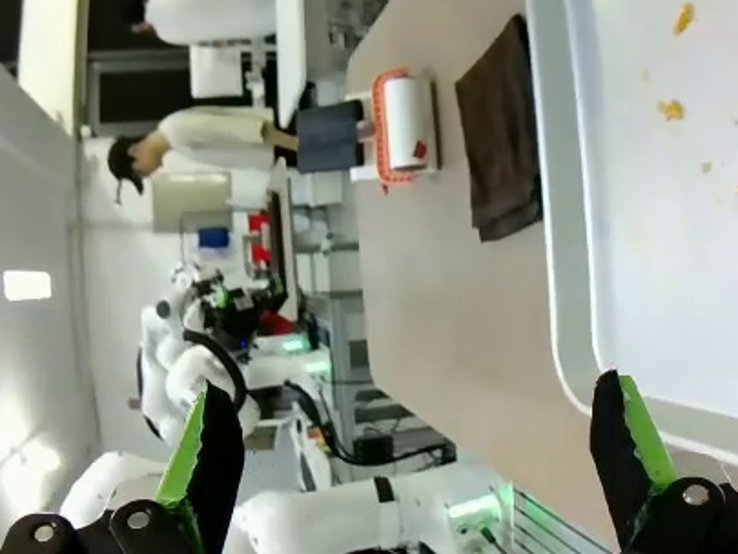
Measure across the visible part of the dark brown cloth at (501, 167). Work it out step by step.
Physical span ≈ 17.3 cm
Edges: (490, 47), (508, 233)
Span in the image = √((508 − 490)² + (233 − 47)²) = 187 px
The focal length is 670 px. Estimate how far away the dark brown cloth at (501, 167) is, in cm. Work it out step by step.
Depth = focal length × physical span / span in the image = 670 × 17.3 / 187 = 62.0 cm
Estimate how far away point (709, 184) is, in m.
0.338
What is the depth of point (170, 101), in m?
6.312
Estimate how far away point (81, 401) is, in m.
5.042
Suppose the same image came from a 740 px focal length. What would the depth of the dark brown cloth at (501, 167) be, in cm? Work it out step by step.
Depth = focal length × physical span / span in the image = 740 × 17.3 / 187 = 68.5 cm
